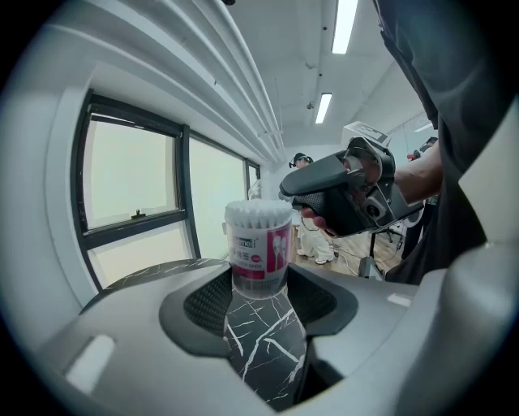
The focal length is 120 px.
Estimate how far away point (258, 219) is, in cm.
8.0
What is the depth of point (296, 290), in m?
0.090
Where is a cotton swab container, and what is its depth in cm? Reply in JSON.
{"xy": [259, 248], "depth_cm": 8.4}
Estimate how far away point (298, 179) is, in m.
0.135
